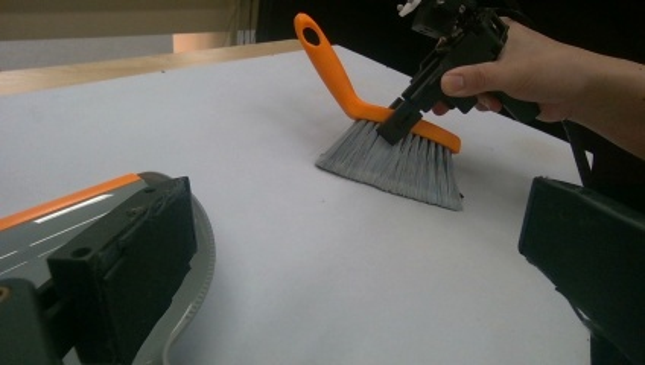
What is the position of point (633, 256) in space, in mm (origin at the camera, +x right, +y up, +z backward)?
(59, -14, -63)

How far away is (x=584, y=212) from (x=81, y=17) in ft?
5.35

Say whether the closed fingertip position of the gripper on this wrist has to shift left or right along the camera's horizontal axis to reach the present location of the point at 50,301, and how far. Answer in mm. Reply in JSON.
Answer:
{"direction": "left", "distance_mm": 56}

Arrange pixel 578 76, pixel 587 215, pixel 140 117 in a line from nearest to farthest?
pixel 587 215
pixel 578 76
pixel 140 117

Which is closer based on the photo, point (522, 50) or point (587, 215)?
point (587, 215)

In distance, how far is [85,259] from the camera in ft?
0.18

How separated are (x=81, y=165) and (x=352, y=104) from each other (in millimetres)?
232

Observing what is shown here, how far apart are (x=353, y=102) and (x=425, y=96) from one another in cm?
6.6

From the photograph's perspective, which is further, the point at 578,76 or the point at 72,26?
the point at 72,26

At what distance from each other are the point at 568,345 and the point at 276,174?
0.815 feet

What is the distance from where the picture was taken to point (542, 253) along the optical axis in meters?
0.08

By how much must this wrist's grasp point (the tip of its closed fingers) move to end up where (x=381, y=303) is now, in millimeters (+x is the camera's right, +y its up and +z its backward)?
(28, -76, -101)

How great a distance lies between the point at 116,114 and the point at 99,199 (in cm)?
13.4

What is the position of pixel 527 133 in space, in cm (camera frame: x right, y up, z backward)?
(33.2, 8.0, -53.1)

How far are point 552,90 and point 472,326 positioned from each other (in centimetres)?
20.2

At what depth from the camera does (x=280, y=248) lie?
0.23 metres

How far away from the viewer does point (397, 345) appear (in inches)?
7.56

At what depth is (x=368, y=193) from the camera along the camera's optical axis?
12.01 inches

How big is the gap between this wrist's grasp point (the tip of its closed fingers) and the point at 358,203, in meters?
0.18

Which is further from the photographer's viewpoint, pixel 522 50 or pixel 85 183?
pixel 522 50

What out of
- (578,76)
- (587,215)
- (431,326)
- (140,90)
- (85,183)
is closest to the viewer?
(587,215)

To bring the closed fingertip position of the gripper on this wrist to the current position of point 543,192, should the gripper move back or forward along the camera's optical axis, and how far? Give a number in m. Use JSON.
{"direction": "back", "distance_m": 0.029}

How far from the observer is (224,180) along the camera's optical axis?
0.28m

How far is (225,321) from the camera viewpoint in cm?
18.2

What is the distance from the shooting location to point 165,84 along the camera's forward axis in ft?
1.29

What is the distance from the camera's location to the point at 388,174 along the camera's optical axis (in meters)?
0.32

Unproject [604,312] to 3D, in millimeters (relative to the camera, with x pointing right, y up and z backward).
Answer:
(58, -27, -68)
